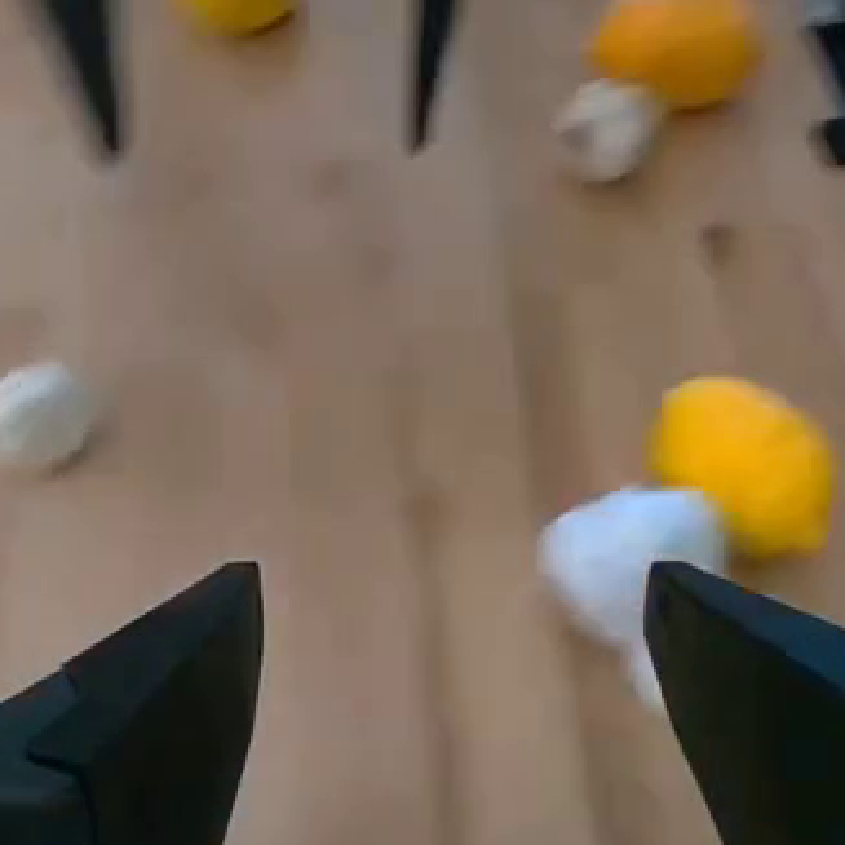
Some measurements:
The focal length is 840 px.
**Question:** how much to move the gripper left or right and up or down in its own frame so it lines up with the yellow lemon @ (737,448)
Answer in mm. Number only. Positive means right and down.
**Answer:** +107, +32

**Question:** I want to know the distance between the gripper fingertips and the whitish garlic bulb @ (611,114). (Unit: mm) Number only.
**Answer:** 309

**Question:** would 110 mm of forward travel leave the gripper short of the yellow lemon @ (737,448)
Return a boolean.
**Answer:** true

